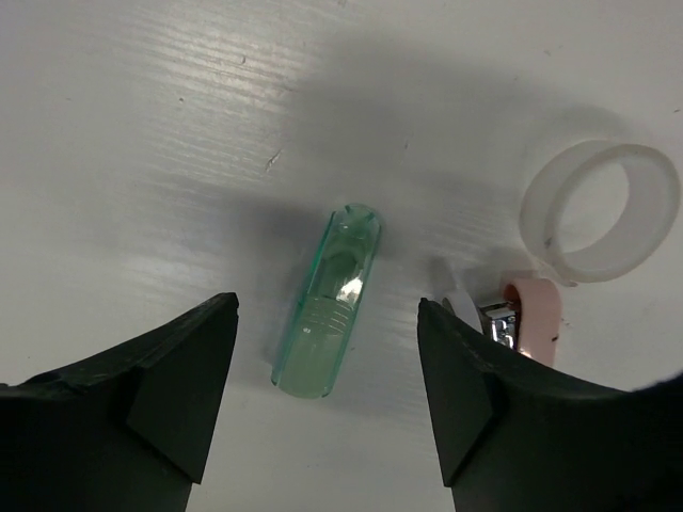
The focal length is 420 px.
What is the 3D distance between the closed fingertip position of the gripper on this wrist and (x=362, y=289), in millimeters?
26

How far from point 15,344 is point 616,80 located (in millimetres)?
264

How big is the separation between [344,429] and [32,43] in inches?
7.80

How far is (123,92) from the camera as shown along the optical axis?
0.147 meters

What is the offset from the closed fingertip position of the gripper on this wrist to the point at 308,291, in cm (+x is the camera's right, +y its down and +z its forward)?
(-0.7, -0.4, 1.8)

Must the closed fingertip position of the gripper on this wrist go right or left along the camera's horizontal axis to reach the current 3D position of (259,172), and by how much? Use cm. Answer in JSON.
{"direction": "left", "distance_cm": 2.5}

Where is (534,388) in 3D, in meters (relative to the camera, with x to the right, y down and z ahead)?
(0.032, 0.021, 0.069)

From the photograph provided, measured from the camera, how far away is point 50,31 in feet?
0.459

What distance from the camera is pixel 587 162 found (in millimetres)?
145

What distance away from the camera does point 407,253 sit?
0.172 meters

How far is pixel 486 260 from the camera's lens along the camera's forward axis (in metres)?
0.175

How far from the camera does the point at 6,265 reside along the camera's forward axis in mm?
167

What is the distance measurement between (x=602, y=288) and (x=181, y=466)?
0.178 m

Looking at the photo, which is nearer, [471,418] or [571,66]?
[471,418]

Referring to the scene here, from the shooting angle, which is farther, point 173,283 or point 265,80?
point 173,283

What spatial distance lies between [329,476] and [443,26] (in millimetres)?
207

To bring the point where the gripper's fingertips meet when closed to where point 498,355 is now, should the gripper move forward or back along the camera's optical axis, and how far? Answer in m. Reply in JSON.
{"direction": "back", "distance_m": 0.059}

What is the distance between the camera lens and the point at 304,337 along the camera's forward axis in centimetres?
17.3

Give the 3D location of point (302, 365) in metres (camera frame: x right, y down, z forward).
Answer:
(-0.016, 0.044, 0.177)

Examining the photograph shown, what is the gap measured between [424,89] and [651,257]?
122mm

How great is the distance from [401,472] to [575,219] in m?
0.147

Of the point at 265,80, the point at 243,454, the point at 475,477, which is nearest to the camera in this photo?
the point at 475,477

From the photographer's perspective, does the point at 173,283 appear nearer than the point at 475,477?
No

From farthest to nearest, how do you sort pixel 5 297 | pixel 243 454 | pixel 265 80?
pixel 243 454, pixel 5 297, pixel 265 80

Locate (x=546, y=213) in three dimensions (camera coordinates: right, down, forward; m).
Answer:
(0.074, -0.017, 0.150)

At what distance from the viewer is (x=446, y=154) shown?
6.26 inches

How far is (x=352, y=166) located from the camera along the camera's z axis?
15.9 cm
